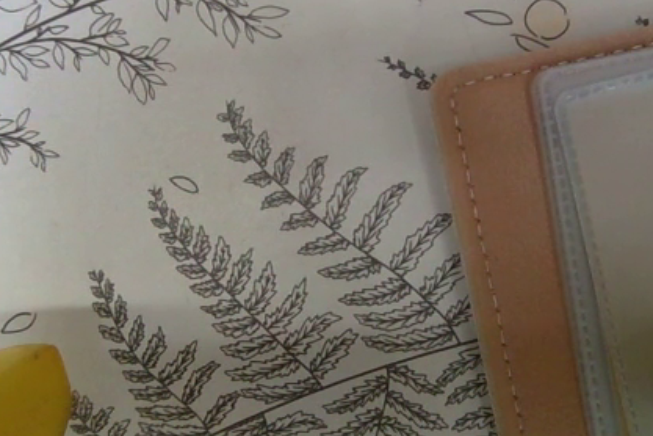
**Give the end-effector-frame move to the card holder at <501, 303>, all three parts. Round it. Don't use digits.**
Right two centimetres, up zero centimetres, forward one centimetre.

